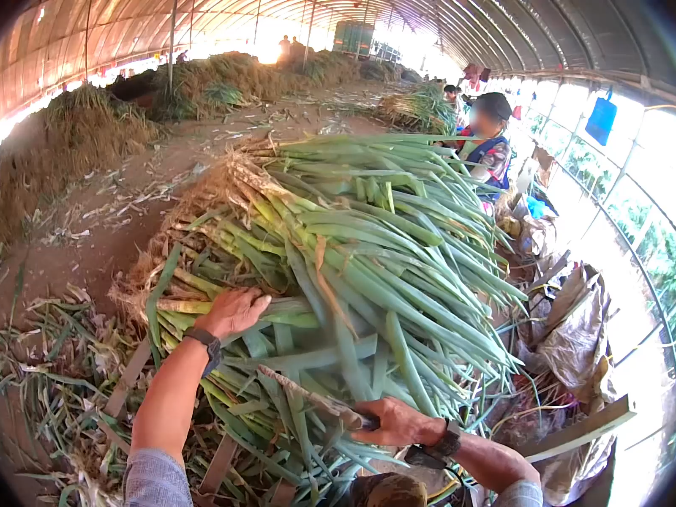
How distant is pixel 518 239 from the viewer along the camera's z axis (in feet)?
5.129

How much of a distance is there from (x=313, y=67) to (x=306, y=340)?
716.2 centimetres

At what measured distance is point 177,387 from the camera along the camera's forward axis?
26.4 centimetres

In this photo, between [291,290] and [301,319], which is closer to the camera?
[301,319]

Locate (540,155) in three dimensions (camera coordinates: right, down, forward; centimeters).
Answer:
(241.3, -117.3, 222.9)

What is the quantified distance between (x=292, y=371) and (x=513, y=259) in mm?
1642

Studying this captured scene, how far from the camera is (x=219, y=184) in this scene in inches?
27.57

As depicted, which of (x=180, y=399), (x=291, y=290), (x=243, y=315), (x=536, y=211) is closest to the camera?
(x=180, y=399)

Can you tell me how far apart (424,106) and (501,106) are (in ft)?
8.965

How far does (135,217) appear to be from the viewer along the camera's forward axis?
1.278 metres

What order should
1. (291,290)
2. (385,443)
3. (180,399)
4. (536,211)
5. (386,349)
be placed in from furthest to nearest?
(536,211) → (291,290) → (386,349) → (385,443) → (180,399)

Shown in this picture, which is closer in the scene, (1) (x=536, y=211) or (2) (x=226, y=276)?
(2) (x=226, y=276)

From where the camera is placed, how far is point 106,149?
1.633 metres

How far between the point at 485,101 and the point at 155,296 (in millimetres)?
1562

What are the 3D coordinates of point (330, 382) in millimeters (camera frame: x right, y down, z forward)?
(-14, 251, 462)

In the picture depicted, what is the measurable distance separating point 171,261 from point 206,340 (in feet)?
1.186

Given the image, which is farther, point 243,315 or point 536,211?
point 536,211

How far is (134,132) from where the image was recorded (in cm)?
179.0

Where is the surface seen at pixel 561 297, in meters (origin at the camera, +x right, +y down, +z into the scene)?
(1.224, 0.233, 1.009)

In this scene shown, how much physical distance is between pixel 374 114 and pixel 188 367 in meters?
4.427

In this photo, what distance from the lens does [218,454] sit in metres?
0.405

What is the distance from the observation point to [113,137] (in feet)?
5.427

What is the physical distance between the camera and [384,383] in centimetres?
49.1
